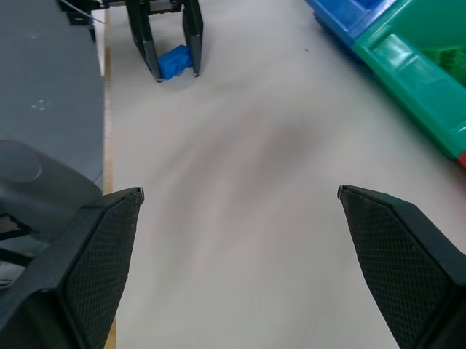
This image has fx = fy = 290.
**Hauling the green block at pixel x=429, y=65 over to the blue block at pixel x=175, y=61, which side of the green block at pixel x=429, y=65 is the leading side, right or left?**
left

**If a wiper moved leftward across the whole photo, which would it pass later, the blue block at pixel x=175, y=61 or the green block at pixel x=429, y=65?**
the blue block

